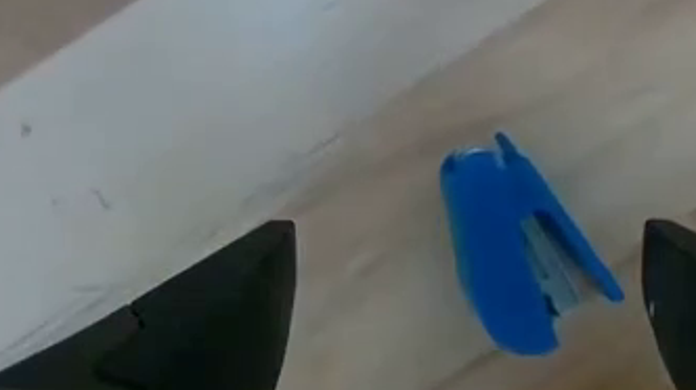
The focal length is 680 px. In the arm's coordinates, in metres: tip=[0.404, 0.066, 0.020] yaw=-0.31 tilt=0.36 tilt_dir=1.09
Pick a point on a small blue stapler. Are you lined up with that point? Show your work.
Small blue stapler: at (518, 250)
Where the gripper would land: (462, 235)
Error right in the image: about 0.010 m
Error up in the image: about -0.003 m
Image right, in the arm's axes = (cos(yaw), sin(yaw)) = (cos(-0.31), sin(-0.31)) = (0.952, -0.305)
Image up, in the arm's axes = (-sin(yaw), cos(yaw)) = (0.305, 0.952)
Move = error right * image right + error up * image up = 0.010 * (0.952, -0.305) + (-0.003) * (0.305, 0.952) = (0.009, -0.006) m
Target = tip + move = (0.404, 0.066) + (0.009, -0.006) = (0.413, 0.060) m
Distance to move = sqrt(0.009^2 + (-0.006)^2) = 0.011 m
Lined up (within 0.02 m)? 0.011 < 0.02, so yes
